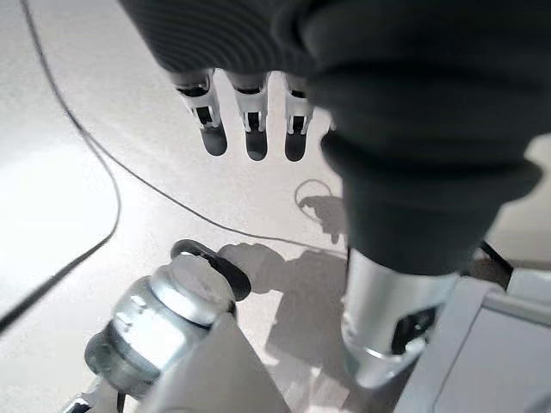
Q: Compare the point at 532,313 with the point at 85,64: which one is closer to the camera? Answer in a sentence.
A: Between the point at 532,313 and the point at 85,64, the one that comes first in depth is the point at 532,313.
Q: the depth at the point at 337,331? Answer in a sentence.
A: Relative to the camera, the point at 337,331 sits at a depth of 61.1 centimetres.
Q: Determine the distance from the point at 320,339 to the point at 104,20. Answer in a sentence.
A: The point at 104,20 lies at a distance from the point at 320,339 of about 79.6 centimetres.
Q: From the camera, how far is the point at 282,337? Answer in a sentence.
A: The range from the camera to the point at 282,337 is 58.9 centimetres.
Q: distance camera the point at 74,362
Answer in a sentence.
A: Measured from the camera, the point at 74,362 is 47.7 centimetres away.
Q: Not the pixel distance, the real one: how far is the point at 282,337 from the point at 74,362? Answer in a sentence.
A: The 3D distance between the point at 282,337 and the point at 74,362 comes to 39.8 centimetres.
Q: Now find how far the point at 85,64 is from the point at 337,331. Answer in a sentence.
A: The real-world distance between the point at 337,331 and the point at 85,64 is approximately 76.6 centimetres.
